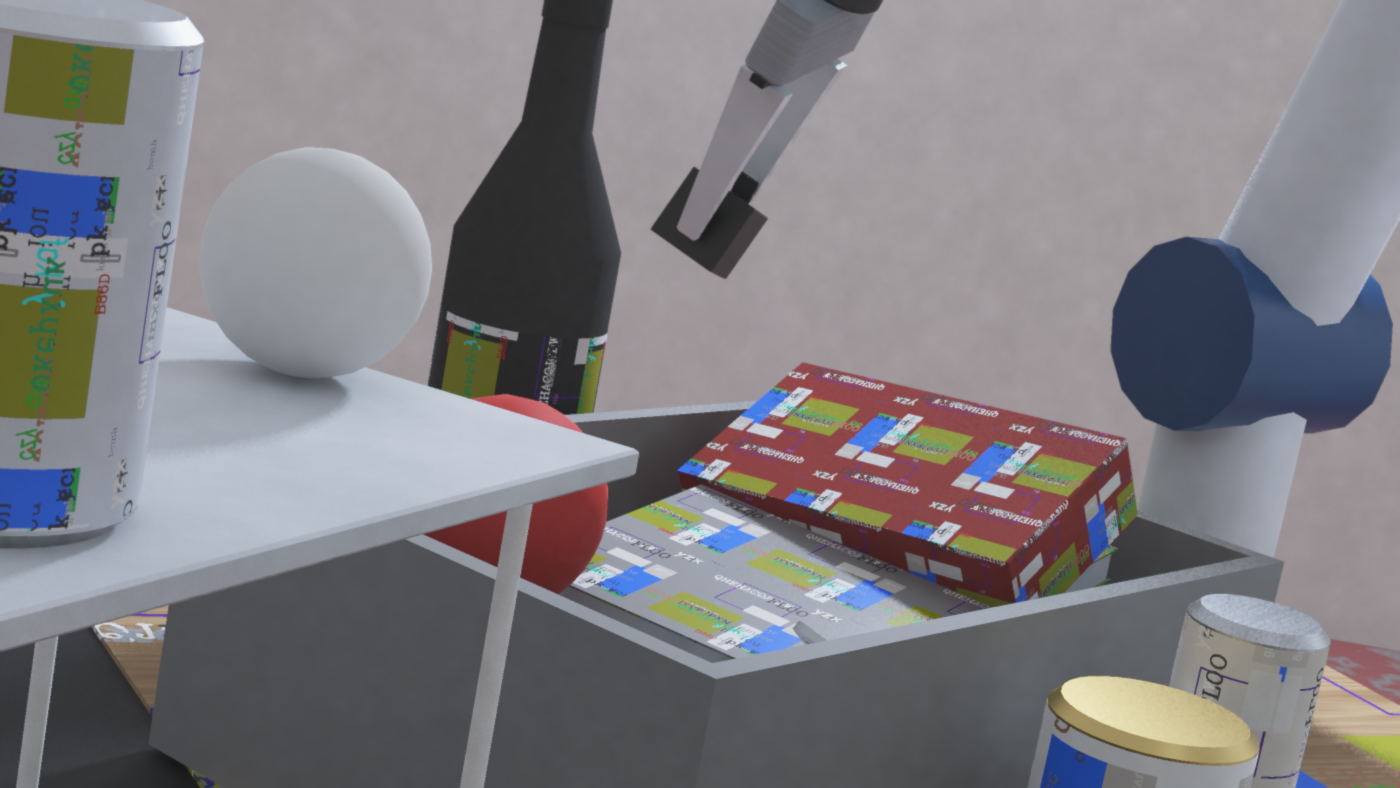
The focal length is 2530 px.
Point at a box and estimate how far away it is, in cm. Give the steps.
Pixel: (927, 481)
Endpoints: (712, 441), (1116, 536)
Size in pixels = √((1116 − 712)² + (536 − 441)²) = 415 px
Physical size ≈ 18.2 cm
Depth = focal length × physical size / size in pixels = 2530 × 18.2 / 415 = 111.0 cm
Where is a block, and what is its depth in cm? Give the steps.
Pixel: (718, 232)
Endpoints: (687, 254), (730, 192)
Size in pixels = √((730 − 687)² + (254 − 192)²) = 75 px
Physical size ≈ 4.8 cm
Depth = focal length × physical size / size in pixels = 2530 × 4.8 / 75 = 161.9 cm
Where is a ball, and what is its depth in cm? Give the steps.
Pixel: (315, 263)
Endpoints: (199, 263), (431, 263)
Size in pixels = 431 − 199 = 232 px
Physical size ≈ 6.3 cm
Depth = focal length × physical size / size in pixels = 2530 × 6.3 / 232 = 68.7 cm
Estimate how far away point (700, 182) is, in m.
1.562
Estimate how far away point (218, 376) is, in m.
0.696
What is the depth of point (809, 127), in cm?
378.9
